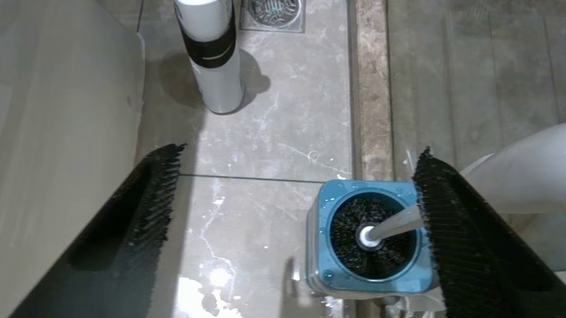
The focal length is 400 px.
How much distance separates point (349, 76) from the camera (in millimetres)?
611

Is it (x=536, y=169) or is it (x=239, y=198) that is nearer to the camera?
(x=536, y=169)

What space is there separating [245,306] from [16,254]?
0.971 feet

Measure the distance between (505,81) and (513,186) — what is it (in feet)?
1.692

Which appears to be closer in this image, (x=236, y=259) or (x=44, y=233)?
(x=44, y=233)

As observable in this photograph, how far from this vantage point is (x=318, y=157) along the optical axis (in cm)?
56.6

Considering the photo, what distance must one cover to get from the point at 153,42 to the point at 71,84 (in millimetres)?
261

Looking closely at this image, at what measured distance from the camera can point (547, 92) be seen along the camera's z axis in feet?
1.908

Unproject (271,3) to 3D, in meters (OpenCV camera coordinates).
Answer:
(-0.020, -0.248, 0.649)

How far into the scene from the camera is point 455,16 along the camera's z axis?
0.608 metres

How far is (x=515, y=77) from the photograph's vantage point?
0.582 m

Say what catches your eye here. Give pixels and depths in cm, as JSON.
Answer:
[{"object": "toilet brush", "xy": [560, 164], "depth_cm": 11.6}, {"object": "cleaner", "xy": [211, 39], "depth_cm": 40.8}]

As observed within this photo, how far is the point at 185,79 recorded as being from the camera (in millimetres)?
592

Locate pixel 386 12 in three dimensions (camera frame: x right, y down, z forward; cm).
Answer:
(14.8, -21.1, 59.5)

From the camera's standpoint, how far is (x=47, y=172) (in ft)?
1.055

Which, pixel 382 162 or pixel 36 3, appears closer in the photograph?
pixel 36 3

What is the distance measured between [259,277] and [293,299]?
0.052 metres

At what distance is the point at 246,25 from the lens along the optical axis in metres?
0.631
